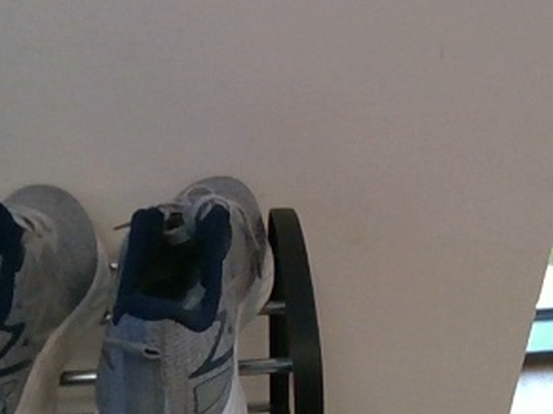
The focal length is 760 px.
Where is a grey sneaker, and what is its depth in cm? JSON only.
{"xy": [196, 272], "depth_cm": 43.5}
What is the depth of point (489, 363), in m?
0.775
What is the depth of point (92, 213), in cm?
61.1
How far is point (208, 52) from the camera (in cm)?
55.7
